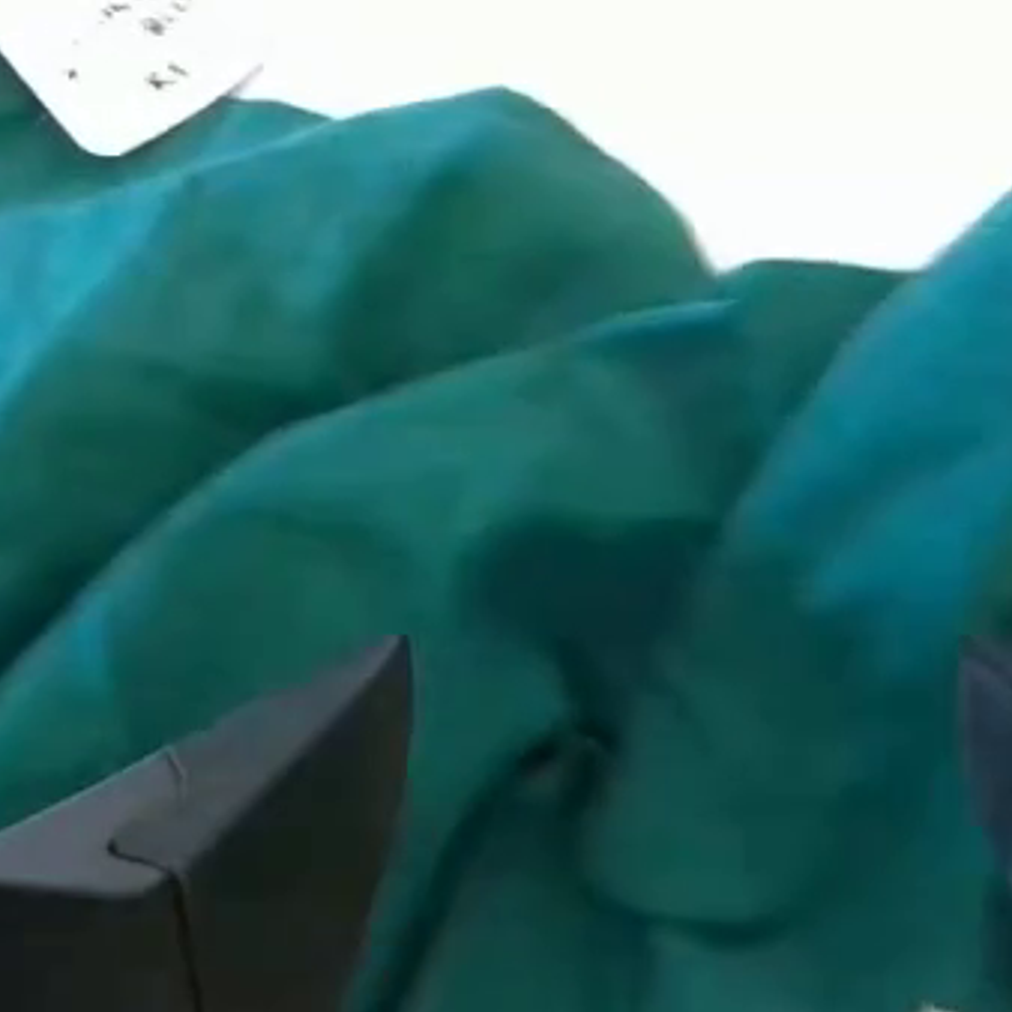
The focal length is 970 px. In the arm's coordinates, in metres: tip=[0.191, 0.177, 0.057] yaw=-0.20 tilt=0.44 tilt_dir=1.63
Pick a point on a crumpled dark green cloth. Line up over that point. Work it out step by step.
Crumpled dark green cloth: pixel (630, 534)
Spot straight below the gripper: (704, 659)
Gap right in the picture ≈ -0.010 m
Gap up in the picture ≈ 0.018 m
Picture right, in the arm's axes = (cos(yaw), sin(yaw)) = (cos(-0.20), sin(-0.20)) = (0.980, -0.199)
Picture up, in the arm's axes = (-sin(yaw), cos(yaw)) = (0.199, 0.980)
Move = gap right × picture right + gap up × picture up = -0.010 × (0.980, -0.199) + 0.018 × (0.199, 0.980) = (-0.006, 0.020) m
New position = tip + move = (0.191, 0.177) + (-0.006, 0.020) = (0.185, 0.197) m
Distance to move = √((-0.006)² + 0.020²) = 0.021 m
Already lined up (within 0.02 m)? 0.021 ≥ 0.02, so no
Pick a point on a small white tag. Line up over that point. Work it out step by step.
Small white tag: pixel (121, 61)
Spot straight below the gripper: (704, 659)
Gap right in the picture ≈ -0.125 m
Gap up in the picture ≈ 0.126 m
Picture right, in the arm's axes = (cos(yaw), sin(yaw)) = (cos(-0.20), sin(-0.20)) = (0.980, -0.199)
Picture up, in the arm's axes = (-sin(yaw), cos(yaw)) = (0.199, 0.980)
Move = gap right × picture right + gap up × picture up = -0.125 × (0.980, -0.199) + 0.126 × (0.199, 0.980) = (-0.097, 0.148) m
New position = tip + move = (0.191, 0.177) + (-0.097, 0.148) = (0.094, 0.325) m
Distance to move = √((-0.097)² + 0.148²) = 0.177 m
Already lined up (within 0.02 m)? 0.177 ≥ 0.02, so no
